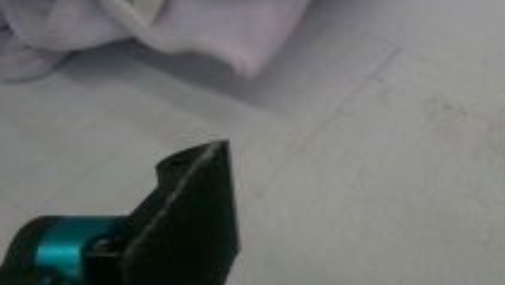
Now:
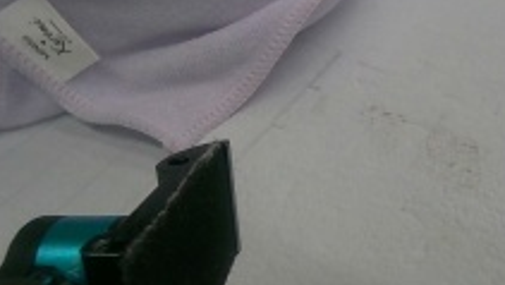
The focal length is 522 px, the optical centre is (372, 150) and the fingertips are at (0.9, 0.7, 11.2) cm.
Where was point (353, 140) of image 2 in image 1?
[416, 129]
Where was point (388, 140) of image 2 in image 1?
[451, 130]
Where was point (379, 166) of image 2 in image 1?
[442, 154]
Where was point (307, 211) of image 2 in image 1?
[375, 193]
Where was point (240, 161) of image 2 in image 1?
[309, 145]
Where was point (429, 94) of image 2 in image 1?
[488, 90]
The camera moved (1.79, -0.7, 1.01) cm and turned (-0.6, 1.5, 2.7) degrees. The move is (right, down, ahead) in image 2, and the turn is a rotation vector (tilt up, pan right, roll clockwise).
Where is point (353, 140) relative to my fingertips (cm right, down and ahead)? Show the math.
Match in image 1: (416, 129)
Lens distortion: small
Corrected for the turn = (416, 129) rotated by (0.6, -1.5, -2.7) degrees = (401, 122)
Disparity in x = 401 − 353 = 48 px
Pixels from centre = 401 − 372 = 29 px
Depth = (focal length × move right − pixels from centre × move ahead) / disparity = (522 × 1.79 − 29 × 1.01) / 48 = (934.38 − 29.29) / 48 = 905.09 / 48 = 18.9 cm
Right of the camera = (x − centre x) × depth / focal length = (353 − 372) × 18.9 / 522 = -0.7 cm
Down from the camera = (y − centre y) × depth / focal length = (140 − 150) × 18.9 / 522 = -0.4 cm
Offset = (right, down, depth) − fingertips = (-0.7, -0.4, 18.9) − (0.9, 0.7, 11.2) = (-1.6, -1.1, 7.7) cm
Is that point where the fingertips would close? no
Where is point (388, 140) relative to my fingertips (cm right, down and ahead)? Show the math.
Match in image 1: (451, 130)
Lens distortion: small
Corrected for the turn = (451, 130) rotated by (0.6, -1.5, -2.7) degrees = (436, 121)
Disparity in x = 436 − 388 = 48 px
Pixels from centre = 436 − 372 = 64 px
Depth = (focal length × move right − pixels from centre × move ahead) / disparity = (522 × 1.79 − 64 × 1.01) / 48 = (934.38 − 64.64) / 48 = 869.74 / 48 = 18.1 cm
Right of the camera = (x − centre x) × depth / focal length = (388 − 372) × 18.1 / 522 = 0.6 cm
Down from the camera = (y − centre y) × depth / focal length = (140 − 150) × 18.1 / 522 = -0.3 cm
Offset = (right, down, depth) − fingertips = (0.6, -0.3, 18.1) − (0.9, 0.7, 11.2) = (-0.3, -1.0, 6.9) cm
Is that point where the fingertips would close? no
